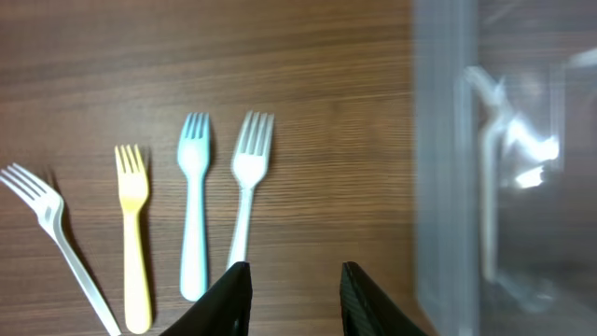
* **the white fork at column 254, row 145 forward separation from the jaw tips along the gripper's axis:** 0.16 meters.
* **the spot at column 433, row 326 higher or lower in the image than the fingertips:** Lower.
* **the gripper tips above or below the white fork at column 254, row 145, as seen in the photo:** Below.
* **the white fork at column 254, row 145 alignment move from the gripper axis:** 0.04 meters left / 0.02 meters down.
